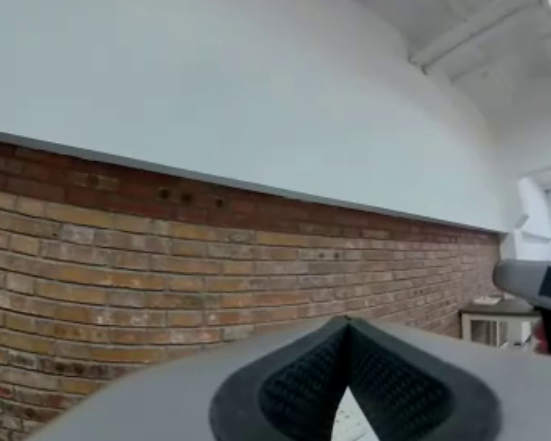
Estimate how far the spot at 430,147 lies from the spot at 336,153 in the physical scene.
0.94 metres
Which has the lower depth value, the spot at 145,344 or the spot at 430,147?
The spot at 145,344
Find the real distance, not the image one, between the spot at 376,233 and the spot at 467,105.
2.35 metres
